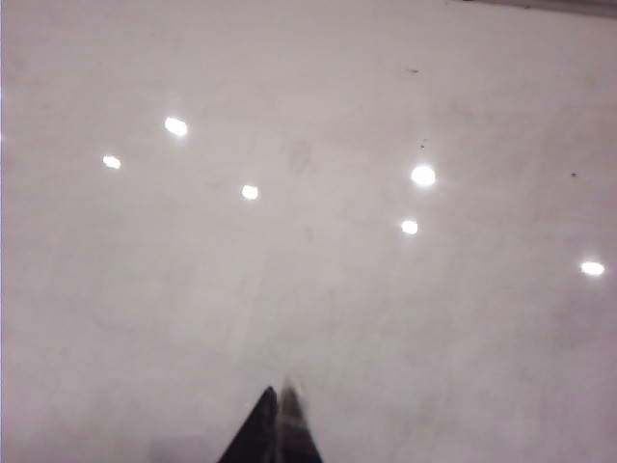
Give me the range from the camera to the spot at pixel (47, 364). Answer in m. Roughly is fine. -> about 0.41 m
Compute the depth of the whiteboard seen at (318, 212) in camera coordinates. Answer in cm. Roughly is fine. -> about 40 cm
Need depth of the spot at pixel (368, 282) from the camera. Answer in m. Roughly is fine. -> about 0.38 m
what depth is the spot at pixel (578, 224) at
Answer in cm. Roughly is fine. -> about 37 cm
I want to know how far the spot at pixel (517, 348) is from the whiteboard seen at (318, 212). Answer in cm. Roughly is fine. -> about 20 cm
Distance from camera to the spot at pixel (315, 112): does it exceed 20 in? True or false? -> false
